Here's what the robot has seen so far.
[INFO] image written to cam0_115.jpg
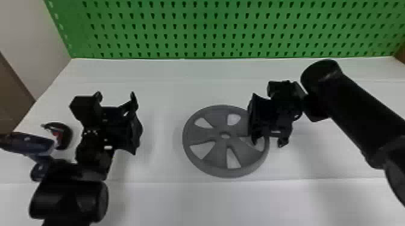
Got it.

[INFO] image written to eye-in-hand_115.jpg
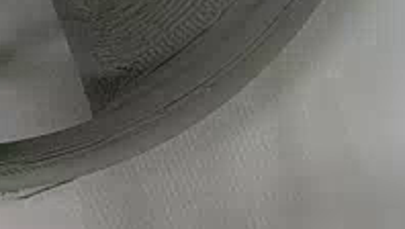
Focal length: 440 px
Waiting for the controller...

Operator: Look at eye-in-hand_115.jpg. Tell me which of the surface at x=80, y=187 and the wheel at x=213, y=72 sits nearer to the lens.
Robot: The wheel at x=213, y=72
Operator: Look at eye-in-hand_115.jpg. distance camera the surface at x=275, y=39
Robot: 14.8 centimetres
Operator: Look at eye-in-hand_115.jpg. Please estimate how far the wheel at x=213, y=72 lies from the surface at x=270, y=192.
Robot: 6.6 centimetres
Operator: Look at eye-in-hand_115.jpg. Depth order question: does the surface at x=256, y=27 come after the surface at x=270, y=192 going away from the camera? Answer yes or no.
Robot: No
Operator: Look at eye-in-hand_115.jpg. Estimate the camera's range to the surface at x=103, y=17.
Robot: 16.5 centimetres
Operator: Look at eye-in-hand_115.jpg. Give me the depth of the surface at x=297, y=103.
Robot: 18.8 centimetres
